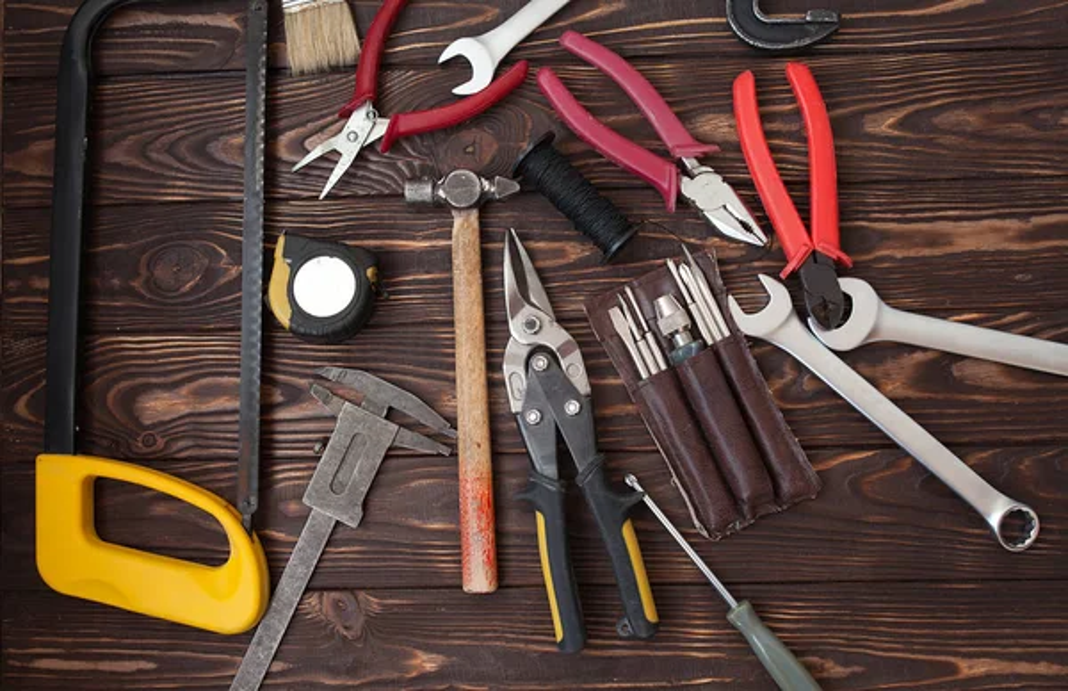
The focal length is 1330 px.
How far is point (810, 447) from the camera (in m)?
0.828
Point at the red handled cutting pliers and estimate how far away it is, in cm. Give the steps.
Pixel: (819, 184)
Opposite edges: (787, 66), (833, 326)
Span in pixels = √((833 - 787)² + (326 - 66)²) = 264 px
Actual span ≈ 16.3 cm
Distance = focal length · actual span / span in pixels = 1330 · 16.3 / 264 = 82.1 cm
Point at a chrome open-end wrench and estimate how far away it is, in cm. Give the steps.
Pixel: (887, 417)
Opposite edges: (730, 300), (1033, 542)
Span in pixels = √((1033 - 730)² + (542 - 300)²) = 388 px
Actual span ≈ 23.7 cm
Distance = focal length · actual span / span in pixels = 1330 · 23.7 / 388 = 81.2 cm
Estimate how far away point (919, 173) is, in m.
0.852
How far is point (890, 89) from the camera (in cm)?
85.9
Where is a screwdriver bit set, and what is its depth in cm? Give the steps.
Pixel: (703, 398)
Opposite edges: (639, 280), (764, 512)
Span in pixels = √((764 - 639)² + (512 - 280)²) = 264 px
Actual span ≈ 16.1 cm
Distance = focal length · actual span / span in pixels = 1330 · 16.1 / 264 = 81.1 cm
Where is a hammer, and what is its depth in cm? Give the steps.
Pixel: (469, 364)
Opposite edges: (461, 171), (479, 592)
Span in pixels = √((479 - 461)² + (592 - 171)²) = 421 px
Actual span ≈ 25.8 cm
Distance = focal length · actual span / span in pixels = 1330 · 25.8 / 421 = 81.5 cm
